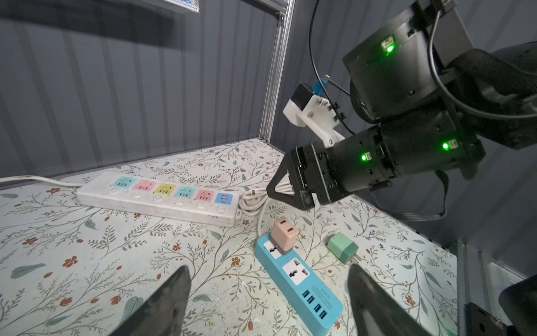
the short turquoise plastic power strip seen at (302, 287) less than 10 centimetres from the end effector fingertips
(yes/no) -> no
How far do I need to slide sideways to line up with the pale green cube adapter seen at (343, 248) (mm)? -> It's 147 millimetres to the right.
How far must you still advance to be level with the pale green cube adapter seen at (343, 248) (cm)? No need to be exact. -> That'd be 20 centimetres.
